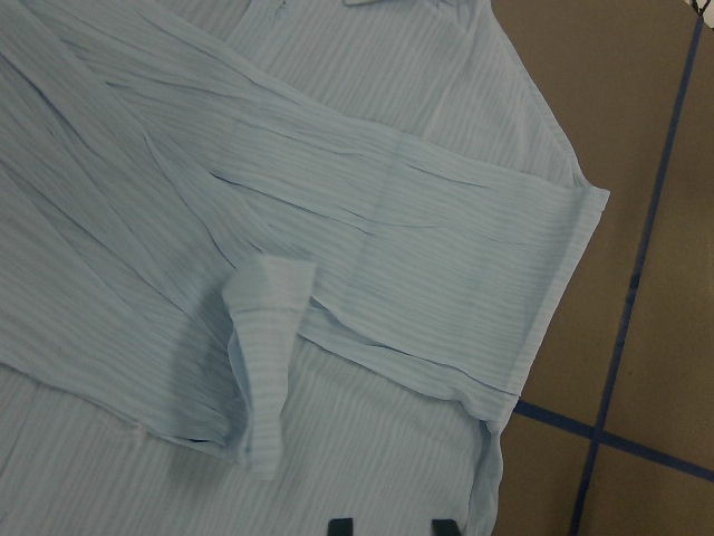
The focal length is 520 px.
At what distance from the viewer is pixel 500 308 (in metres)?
0.361

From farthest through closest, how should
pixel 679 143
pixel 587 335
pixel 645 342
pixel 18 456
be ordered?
pixel 679 143, pixel 645 342, pixel 587 335, pixel 18 456

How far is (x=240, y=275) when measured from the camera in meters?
0.279

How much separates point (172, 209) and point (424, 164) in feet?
0.528

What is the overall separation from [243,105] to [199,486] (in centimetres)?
20.3

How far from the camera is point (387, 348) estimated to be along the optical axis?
0.320 metres

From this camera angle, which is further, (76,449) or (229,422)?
(229,422)

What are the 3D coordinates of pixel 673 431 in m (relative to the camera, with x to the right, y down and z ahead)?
(0.278, 0.141, 0.456)

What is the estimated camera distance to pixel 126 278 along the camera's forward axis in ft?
0.831

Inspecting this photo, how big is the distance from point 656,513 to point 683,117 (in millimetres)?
353

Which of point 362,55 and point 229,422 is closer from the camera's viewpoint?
point 229,422

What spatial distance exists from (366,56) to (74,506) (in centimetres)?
29.1

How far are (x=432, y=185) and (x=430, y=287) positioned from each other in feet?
0.219

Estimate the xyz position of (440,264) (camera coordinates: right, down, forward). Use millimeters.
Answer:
(54, -5, 342)

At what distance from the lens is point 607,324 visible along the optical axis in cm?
42.0

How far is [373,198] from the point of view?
1.053 feet

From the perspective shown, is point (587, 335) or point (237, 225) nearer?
point (237, 225)

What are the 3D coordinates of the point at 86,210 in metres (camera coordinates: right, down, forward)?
(-0.129, -0.029, 0.246)

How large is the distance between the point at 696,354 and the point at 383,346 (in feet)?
1.103

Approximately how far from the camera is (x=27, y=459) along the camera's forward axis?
234mm

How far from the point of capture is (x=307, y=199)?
300 millimetres

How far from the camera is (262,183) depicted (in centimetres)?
28.7

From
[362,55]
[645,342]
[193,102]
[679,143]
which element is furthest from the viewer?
[679,143]
